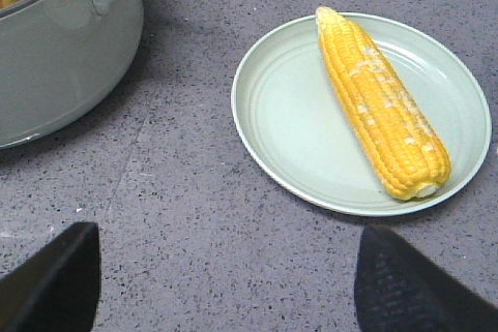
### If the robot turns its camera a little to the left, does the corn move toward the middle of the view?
no

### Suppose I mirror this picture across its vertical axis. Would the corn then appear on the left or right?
left

